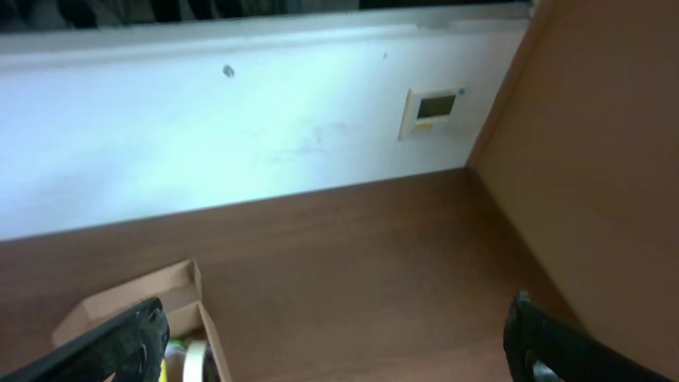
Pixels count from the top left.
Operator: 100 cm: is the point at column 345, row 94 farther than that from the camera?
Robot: no
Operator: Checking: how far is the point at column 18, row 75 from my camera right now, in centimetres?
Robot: 50.0 cm
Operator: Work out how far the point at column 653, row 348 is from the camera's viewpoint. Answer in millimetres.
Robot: 536 mm
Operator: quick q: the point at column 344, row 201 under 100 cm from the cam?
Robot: yes
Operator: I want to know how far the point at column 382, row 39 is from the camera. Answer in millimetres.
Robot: 600 mm
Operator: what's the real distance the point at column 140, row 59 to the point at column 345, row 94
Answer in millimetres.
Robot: 350 mm
